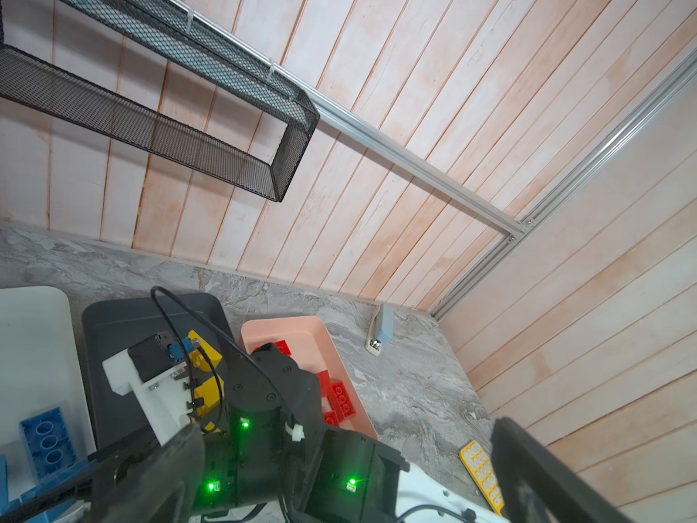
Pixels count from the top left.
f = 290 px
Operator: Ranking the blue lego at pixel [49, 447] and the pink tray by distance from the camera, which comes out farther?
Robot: I think the pink tray.
